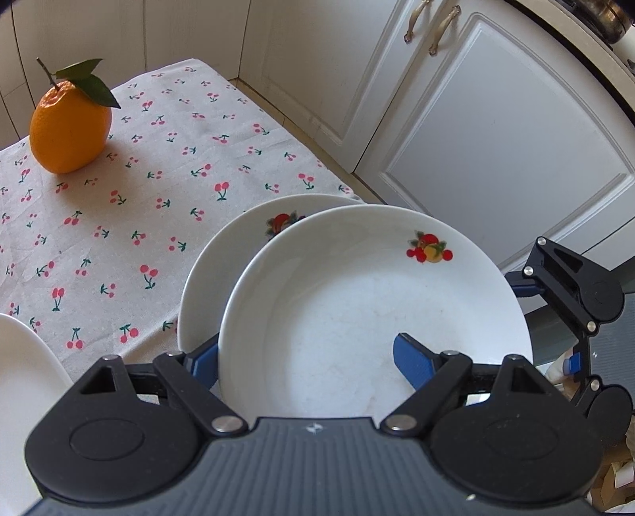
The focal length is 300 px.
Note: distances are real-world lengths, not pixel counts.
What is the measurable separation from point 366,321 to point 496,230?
2.120 feet

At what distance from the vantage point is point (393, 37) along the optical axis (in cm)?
51.0

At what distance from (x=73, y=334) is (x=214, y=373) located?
11.9cm

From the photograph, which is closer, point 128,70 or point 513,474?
point 513,474

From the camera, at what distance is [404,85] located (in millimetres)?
586

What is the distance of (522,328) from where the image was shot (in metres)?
0.145

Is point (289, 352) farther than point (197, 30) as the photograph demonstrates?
No

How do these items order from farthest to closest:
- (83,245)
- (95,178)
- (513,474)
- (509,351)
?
1. (95,178)
2. (83,245)
3. (509,351)
4. (513,474)

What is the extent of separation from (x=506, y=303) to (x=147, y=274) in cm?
23.5

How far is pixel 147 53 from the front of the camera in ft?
2.056

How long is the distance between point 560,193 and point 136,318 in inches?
28.57

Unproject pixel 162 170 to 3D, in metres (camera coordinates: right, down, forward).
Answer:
(-0.128, -0.081, 0.216)

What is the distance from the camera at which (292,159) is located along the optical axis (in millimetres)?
256

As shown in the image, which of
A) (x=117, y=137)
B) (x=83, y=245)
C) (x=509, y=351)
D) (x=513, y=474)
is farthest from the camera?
(x=117, y=137)

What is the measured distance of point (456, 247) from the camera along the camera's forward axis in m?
0.176

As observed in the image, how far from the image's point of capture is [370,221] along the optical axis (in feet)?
0.569

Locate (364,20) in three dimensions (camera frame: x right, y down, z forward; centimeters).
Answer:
(12.2, -59.7, 52.3)

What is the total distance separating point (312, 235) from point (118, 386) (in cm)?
12.2

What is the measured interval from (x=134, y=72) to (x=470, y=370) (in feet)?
3.481

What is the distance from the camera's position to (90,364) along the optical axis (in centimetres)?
14.0

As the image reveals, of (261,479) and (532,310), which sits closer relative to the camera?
(261,479)

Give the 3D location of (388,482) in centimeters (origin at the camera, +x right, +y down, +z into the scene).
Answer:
(1.4, 4.0, 4.3)

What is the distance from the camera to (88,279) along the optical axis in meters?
0.162
